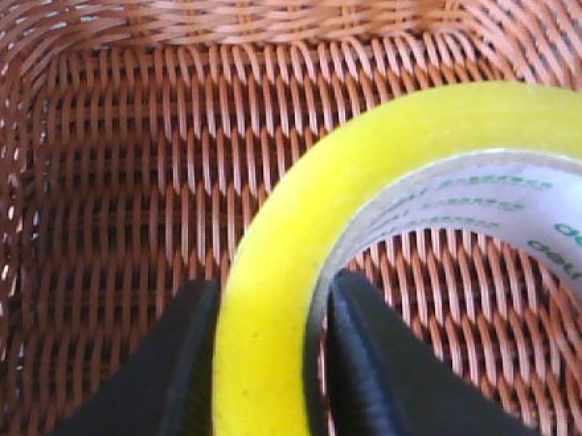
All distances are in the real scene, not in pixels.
- the spot at <270, 434> ↔ the spot at <487, 416> distance: 1.4 in.
- the spot at <148, 404> depth: 3.0 in.
- the spot at <462, 283> depth estimate: 8.5 in.
